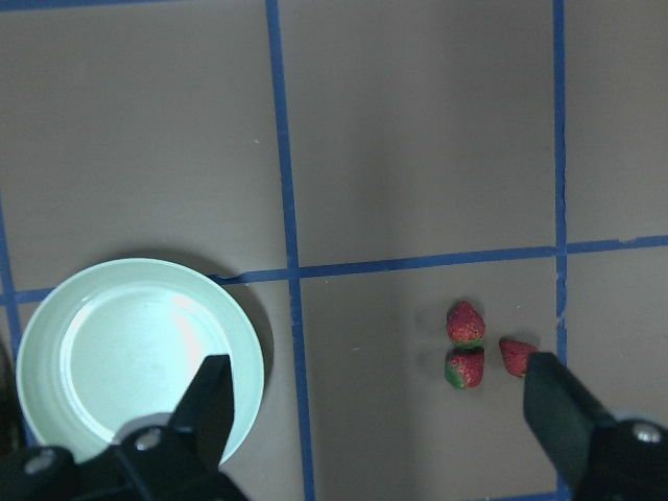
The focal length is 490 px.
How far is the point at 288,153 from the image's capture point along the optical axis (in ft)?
1.35

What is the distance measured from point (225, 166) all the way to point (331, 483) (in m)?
0.30

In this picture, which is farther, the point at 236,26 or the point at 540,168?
the point at 540,168

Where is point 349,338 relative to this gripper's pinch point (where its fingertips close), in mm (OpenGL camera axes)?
(-5, -41, -276)

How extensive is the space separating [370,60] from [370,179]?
0.10 m

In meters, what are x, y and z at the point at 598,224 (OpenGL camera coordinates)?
(0.231, 0.022, -0.439)

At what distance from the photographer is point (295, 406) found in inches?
17.27

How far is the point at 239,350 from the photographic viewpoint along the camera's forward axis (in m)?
0.41

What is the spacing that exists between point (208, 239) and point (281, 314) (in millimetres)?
90

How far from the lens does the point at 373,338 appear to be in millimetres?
437

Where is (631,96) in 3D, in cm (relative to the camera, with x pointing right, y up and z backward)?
(25.4, 13.4, -42.7)

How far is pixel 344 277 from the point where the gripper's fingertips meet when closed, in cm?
26.9

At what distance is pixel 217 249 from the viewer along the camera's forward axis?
41.6 centimetres

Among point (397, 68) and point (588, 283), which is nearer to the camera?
point (397, 68)

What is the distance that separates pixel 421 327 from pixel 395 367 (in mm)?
44

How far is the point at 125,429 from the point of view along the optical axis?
0.42 m

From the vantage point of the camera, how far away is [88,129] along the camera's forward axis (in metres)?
0.40

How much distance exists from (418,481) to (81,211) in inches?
15.10

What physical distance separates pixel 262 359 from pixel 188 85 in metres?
0.23

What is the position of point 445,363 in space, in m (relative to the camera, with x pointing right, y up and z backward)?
(0.093, -0.105, -0.444)

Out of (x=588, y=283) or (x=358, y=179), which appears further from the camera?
(x=588, y=283)

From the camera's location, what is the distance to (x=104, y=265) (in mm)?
386

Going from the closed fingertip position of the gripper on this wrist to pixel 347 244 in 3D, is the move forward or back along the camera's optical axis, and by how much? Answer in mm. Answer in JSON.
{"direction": "forward", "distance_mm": 265}

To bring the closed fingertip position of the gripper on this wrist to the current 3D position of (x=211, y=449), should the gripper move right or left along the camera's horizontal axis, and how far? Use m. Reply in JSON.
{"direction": "left", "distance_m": 0.045}

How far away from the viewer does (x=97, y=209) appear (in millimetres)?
405
